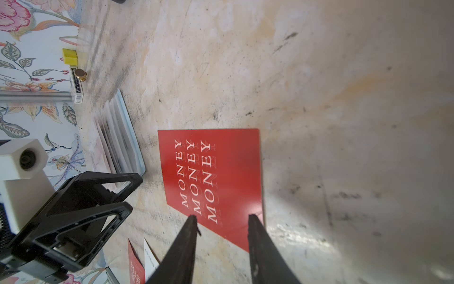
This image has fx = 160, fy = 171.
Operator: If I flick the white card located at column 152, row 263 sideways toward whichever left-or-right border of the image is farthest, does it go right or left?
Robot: right
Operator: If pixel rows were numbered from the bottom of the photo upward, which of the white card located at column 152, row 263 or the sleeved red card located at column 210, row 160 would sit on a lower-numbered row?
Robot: the white card
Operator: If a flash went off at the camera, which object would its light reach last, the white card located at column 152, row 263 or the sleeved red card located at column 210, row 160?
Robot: the white card
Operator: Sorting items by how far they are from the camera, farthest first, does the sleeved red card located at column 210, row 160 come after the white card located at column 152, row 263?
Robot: yes
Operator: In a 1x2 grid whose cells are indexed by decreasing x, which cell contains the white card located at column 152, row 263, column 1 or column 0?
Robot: column 1
